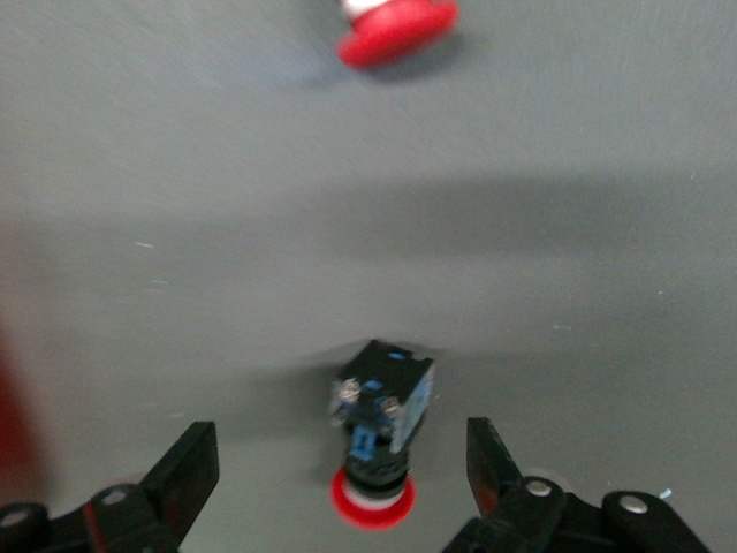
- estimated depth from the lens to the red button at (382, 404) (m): 0.165
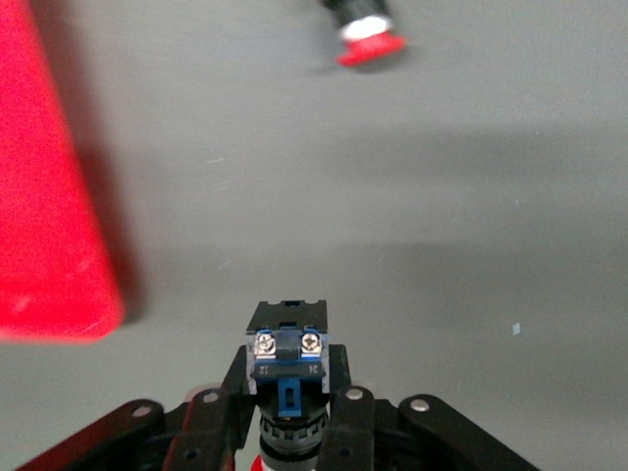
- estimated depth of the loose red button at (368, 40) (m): 0.209
